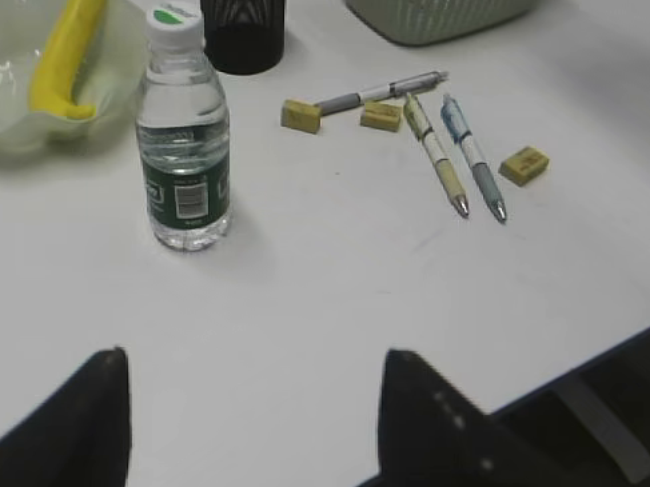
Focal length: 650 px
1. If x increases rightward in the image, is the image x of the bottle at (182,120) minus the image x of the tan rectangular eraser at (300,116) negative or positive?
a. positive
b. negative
b.
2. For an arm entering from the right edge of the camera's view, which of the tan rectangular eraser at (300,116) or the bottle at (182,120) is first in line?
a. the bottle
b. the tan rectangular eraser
b.
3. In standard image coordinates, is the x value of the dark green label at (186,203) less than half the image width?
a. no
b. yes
b.
